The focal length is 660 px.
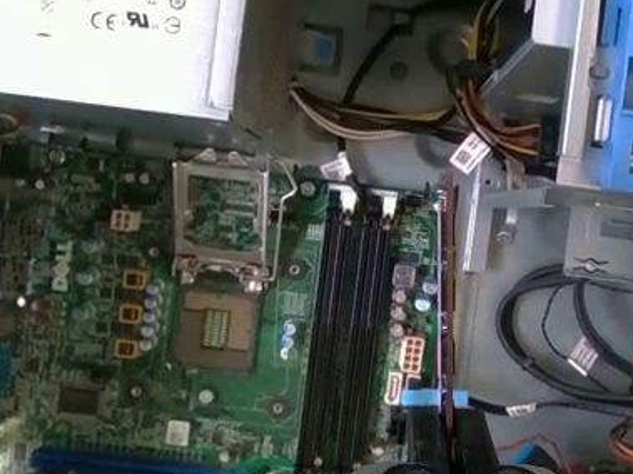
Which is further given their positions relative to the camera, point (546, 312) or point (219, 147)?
point (546, 312)

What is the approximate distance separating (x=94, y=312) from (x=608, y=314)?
278 millimetres

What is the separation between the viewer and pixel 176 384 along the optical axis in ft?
1.191

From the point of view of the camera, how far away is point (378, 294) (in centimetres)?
34.6

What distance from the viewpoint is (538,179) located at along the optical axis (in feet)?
1.099

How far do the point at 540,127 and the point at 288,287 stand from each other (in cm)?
15.5

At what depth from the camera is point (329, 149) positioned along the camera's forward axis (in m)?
0.360

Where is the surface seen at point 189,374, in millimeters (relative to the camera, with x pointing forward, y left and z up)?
(362, 66, -73)

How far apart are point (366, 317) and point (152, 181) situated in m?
0.133

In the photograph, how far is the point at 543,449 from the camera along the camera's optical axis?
0.325 m

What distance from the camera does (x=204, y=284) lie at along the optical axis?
0.358m

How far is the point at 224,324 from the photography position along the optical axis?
359 millimetres

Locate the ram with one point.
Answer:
(450, 319)

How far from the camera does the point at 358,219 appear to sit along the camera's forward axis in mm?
345

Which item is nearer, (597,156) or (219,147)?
(597,156)

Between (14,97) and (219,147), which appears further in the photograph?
(219,147)

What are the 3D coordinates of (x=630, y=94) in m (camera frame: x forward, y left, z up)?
(0.195, -0.098, 0.045)

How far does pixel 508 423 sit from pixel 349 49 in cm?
22.5
